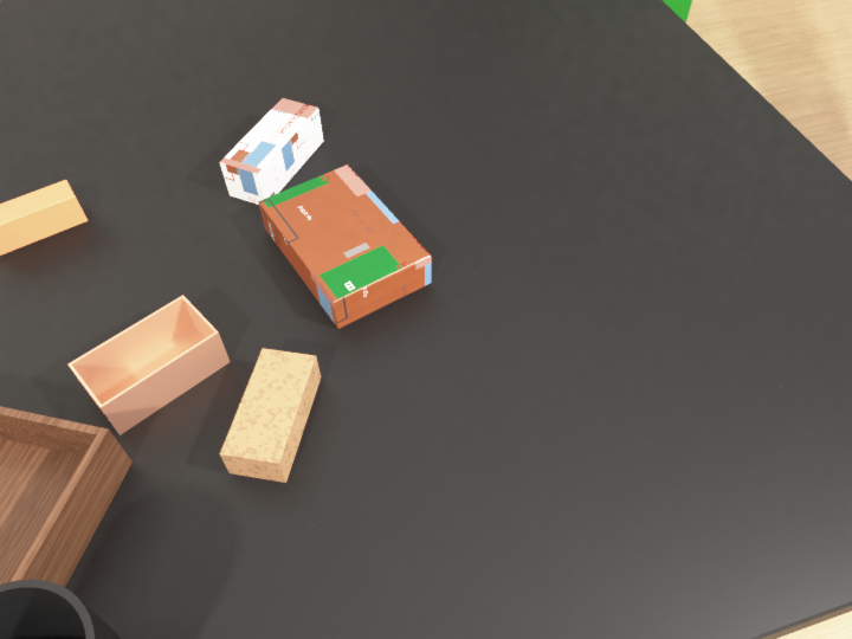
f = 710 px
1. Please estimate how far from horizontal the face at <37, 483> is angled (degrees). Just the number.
0
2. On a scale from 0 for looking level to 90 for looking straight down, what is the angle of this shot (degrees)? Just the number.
51
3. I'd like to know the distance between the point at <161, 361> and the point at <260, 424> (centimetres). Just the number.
13
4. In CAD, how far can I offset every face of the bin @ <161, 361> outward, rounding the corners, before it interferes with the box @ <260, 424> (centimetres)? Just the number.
4
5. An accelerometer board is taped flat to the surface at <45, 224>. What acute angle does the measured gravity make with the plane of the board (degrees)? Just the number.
0
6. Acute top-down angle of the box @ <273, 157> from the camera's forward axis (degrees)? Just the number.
26
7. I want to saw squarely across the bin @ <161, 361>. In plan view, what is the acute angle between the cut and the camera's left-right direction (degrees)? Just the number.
48
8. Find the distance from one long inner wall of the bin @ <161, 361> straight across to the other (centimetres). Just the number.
5
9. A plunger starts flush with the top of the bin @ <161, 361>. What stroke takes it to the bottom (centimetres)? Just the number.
4
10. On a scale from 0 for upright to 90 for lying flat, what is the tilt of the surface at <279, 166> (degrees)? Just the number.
0
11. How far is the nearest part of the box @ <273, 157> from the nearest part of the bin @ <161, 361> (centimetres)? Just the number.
15
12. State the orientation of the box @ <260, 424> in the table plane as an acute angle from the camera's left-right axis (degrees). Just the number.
80
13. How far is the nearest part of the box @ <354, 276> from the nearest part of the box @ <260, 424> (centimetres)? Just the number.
5
